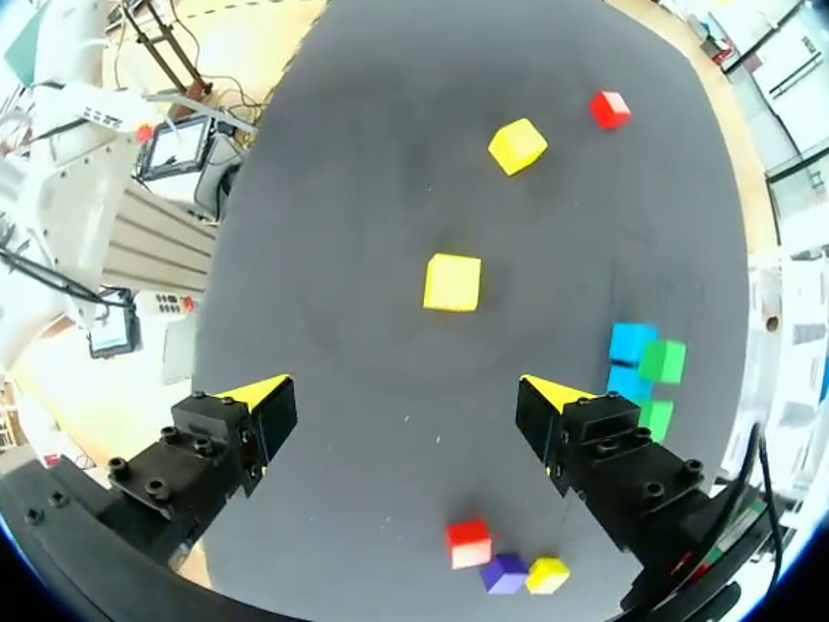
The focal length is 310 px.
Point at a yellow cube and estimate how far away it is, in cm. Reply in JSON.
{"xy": [452, 284], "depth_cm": 18.5}
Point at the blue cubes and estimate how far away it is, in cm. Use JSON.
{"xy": [630, 343], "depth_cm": 20.0}
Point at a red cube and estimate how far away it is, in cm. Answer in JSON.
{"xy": [608, 107], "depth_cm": 23.6}
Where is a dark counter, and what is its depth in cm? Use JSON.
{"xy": [380, 107], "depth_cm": 23.3}
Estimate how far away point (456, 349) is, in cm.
20.9
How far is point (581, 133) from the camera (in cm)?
24.7
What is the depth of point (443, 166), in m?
0.229
